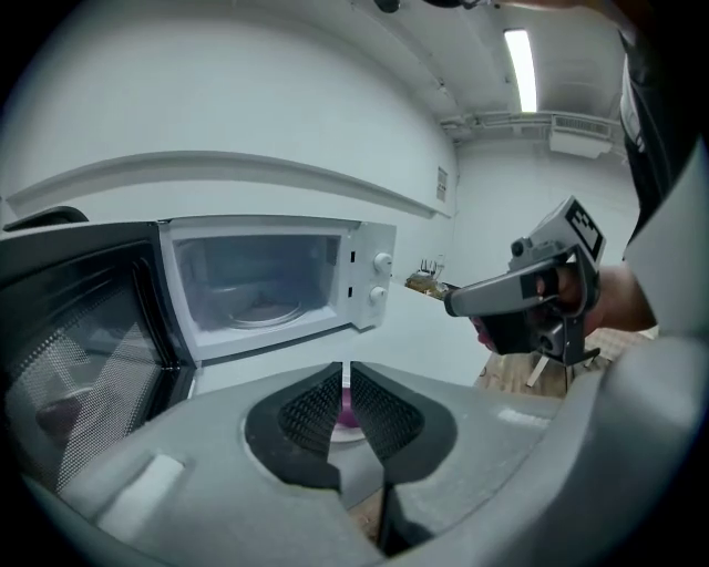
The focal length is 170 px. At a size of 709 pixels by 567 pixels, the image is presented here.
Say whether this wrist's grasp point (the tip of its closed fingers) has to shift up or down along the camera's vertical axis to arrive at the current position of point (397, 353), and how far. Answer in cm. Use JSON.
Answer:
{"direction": "down", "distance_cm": 10.0}

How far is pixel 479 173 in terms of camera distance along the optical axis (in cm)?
239.6

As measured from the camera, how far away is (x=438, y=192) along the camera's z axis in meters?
2.426

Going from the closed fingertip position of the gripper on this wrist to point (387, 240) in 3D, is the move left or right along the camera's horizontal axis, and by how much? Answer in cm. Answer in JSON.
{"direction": "right", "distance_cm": 6.8}

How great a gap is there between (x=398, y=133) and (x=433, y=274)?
2.295 meters

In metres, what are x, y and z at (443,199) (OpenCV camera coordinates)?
(1.640, -1.449, 2.593)

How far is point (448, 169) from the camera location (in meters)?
2.480

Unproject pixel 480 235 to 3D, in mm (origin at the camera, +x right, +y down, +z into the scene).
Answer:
(2421, -864, 2644)

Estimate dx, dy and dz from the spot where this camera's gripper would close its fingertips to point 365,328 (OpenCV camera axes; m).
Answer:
(0.026, 0.067, 0.307)

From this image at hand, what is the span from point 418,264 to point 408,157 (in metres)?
1.665

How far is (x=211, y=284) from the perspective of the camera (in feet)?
1.315

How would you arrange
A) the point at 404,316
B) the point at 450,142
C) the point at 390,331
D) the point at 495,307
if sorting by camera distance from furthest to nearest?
the point at 450,142
the point at 404,316
the point at 390,331
the point at 495,307

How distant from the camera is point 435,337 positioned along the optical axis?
15.24 inches

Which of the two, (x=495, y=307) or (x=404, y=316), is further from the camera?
(x=404, y=316)

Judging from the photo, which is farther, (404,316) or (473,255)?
(473,255)

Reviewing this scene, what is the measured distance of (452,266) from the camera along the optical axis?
3167mm

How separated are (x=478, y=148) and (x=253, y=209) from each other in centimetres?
394.0

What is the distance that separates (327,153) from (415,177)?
1.377m

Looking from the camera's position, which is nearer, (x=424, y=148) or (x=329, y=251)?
(x=329, y=251)

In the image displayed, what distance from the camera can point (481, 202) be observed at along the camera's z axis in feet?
8.231

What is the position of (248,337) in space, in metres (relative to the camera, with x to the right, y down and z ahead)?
(-0.186, 0.102, 0.268)

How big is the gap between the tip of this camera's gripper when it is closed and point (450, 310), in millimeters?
87

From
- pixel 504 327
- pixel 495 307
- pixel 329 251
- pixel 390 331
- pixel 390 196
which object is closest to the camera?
pixel 495 307

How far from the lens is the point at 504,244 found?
2.325 m

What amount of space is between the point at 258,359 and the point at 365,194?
181.3 centimetres

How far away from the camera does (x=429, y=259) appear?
116.15 inches

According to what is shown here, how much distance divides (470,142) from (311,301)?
419.1cm
